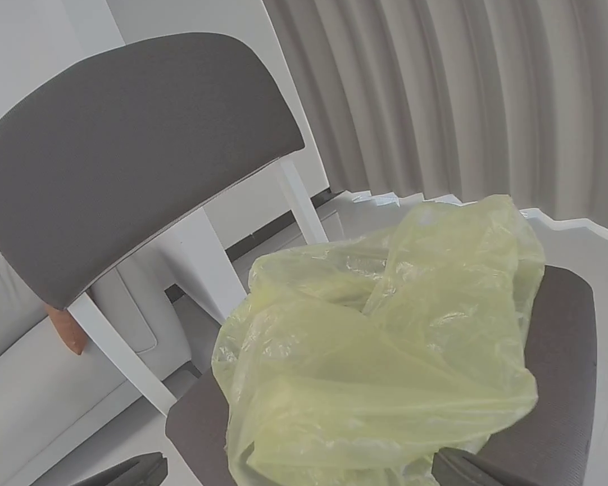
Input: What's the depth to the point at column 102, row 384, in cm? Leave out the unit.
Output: 69.8
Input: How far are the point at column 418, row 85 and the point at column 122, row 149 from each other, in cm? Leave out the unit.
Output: 146.2
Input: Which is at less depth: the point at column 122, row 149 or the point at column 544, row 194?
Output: point at column 122, row 149
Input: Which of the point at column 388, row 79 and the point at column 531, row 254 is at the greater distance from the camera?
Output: point at column 388, row 79
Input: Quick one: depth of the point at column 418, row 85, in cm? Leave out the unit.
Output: 134.3
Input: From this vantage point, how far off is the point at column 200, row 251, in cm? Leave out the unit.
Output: 91.9
